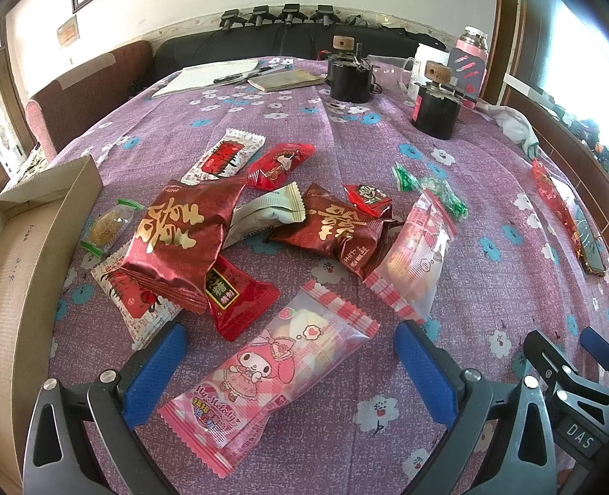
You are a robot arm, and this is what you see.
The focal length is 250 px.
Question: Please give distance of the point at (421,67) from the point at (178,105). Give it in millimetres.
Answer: 375

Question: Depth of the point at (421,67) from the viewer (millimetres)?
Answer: 270

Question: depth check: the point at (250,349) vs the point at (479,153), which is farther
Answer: point at (479,153)

